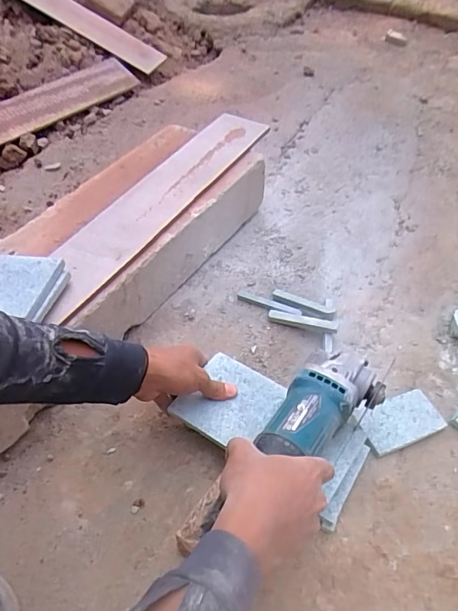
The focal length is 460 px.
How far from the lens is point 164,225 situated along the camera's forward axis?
2.128 feet

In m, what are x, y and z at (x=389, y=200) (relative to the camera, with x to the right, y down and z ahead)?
(0.296, -0.189, 0.899)

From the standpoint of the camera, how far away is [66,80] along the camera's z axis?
112.8 cm

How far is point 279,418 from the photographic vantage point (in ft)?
1.402

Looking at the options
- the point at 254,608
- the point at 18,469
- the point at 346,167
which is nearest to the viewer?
the point at 254,608

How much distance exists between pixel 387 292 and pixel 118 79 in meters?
0.867

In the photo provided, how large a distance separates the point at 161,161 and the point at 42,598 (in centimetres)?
62.9

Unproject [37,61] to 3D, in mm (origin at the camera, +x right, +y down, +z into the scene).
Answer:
(-466, -583, 1171)

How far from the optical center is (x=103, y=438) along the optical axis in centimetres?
54.3

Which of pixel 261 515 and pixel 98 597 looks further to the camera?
pixel 98 597

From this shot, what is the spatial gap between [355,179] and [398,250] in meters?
0.219

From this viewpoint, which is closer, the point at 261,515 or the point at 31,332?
the point at 261,515

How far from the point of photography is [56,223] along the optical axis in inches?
26.55

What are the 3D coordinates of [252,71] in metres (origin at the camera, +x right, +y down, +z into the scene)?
(0.058, -0.604, 1.290)

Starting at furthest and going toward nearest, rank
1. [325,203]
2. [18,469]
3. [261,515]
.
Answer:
[325,203] > [18,469] > [261,515]

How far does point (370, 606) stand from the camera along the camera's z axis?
16.64 inches

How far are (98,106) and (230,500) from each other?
1054 mm

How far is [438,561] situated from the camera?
45.4cm

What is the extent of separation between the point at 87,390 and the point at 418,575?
0.375 meters

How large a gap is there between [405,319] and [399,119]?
24.70 inches

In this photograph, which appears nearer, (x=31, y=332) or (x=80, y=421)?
(x=31, y=332)

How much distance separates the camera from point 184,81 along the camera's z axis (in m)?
1.283

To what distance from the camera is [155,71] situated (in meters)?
1.299
